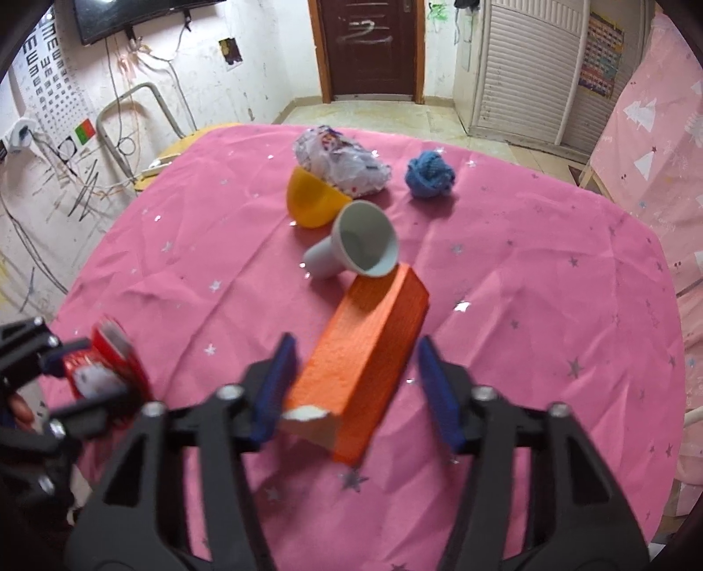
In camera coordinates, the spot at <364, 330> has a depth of 10.8 centimetres.
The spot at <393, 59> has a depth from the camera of 172.8 centimetres.
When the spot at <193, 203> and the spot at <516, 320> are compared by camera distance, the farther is the spot at <193, 203>.
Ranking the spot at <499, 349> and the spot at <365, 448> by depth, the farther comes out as the spot at <499, 349>.
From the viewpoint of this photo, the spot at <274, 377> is 8.6 centimetres away.
